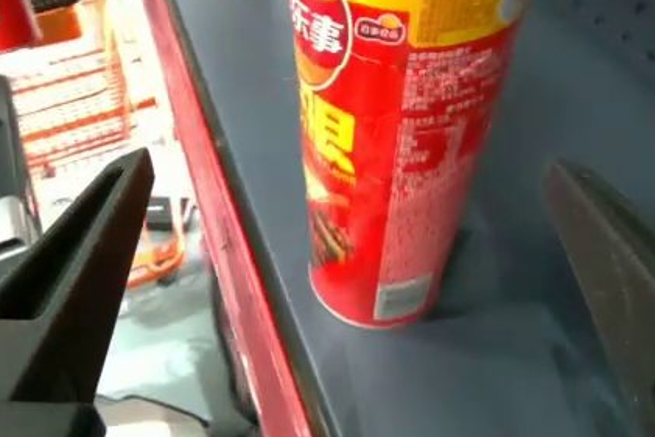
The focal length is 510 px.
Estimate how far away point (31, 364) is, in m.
0.069
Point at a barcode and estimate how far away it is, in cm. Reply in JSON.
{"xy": [402, 297], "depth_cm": 22.9}
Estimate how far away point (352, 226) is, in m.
0.192
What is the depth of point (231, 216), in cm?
29.5
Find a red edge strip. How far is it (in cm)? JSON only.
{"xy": [288, 434], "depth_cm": 24.4}
